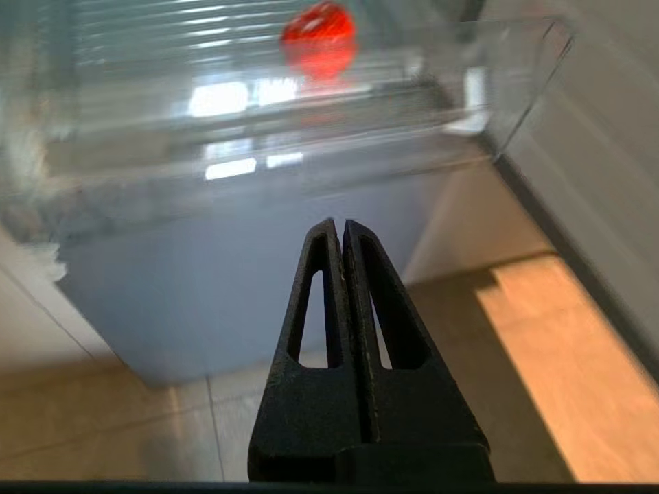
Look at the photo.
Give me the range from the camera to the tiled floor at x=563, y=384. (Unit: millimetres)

1231 millimetres

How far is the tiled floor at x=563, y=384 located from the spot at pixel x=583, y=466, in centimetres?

20.0 centimetres

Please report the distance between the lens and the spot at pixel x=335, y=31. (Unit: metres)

0.444 metres

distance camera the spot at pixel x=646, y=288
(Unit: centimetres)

37.2 centimetres

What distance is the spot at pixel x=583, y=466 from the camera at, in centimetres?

112.5 centimetres

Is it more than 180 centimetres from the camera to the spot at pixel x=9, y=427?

no

